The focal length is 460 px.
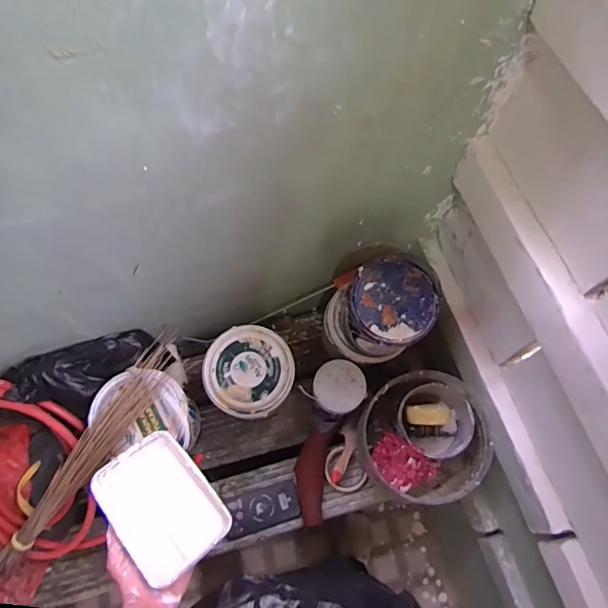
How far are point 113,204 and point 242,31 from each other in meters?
0.28

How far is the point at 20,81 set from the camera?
442 millimetres

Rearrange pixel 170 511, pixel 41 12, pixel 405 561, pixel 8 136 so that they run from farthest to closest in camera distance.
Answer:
pixel 405 561, pixel 170 511, pixel 8 136, pixel 41 12

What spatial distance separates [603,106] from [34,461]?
1.14m

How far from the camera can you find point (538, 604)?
0.90 meters

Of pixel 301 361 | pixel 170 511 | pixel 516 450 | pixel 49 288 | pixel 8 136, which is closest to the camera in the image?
pixel 8 136

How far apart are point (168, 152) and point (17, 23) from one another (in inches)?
7.83

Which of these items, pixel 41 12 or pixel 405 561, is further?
pixel 405 561

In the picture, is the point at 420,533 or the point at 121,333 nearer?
the point at 121,333

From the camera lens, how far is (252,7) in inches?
17.39

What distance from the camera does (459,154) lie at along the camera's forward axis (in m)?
0.74

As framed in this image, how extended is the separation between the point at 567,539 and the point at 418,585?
30.62 inches

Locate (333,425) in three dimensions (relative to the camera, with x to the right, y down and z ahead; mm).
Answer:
(65, 270, 1019)

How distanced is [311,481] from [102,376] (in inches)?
18.66

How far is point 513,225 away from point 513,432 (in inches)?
14.89

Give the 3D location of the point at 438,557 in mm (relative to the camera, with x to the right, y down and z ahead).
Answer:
(408, 770, 1395)

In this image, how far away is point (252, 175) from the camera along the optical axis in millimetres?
638

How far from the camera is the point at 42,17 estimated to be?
39.2cm

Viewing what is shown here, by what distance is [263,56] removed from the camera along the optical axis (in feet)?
1.61

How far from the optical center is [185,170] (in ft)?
1.98

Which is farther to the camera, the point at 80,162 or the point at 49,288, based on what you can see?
the point at 49,288

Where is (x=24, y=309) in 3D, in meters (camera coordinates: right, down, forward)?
(-0.466, 0.009, 0.765)

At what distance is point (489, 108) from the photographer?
0.66 m
